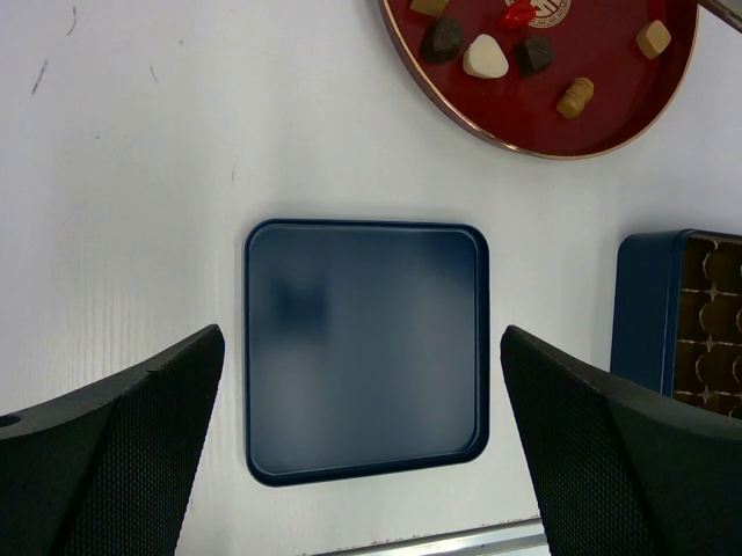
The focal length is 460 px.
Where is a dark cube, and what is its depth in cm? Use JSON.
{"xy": [535, 55], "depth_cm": 35.6}
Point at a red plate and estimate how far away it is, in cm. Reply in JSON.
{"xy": [508, 110], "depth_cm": 36.7}
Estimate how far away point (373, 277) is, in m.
0.34
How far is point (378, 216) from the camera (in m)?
0.34
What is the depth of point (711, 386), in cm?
37.4
